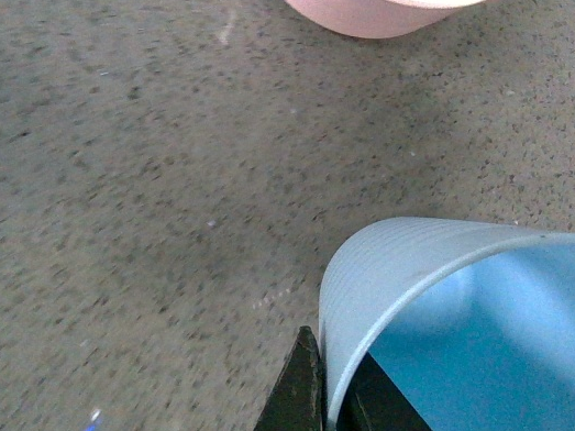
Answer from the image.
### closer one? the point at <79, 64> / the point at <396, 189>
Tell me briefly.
The point at <79, 64>.

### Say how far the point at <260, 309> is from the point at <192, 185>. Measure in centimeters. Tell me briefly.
About 5.1 cm apart.

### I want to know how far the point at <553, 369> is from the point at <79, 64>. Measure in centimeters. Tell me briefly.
The distance is about 17.8 cm.

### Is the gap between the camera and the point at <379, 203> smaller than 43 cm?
yes

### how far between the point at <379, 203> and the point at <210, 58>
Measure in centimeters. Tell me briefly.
Best guess: 8.5 cm.

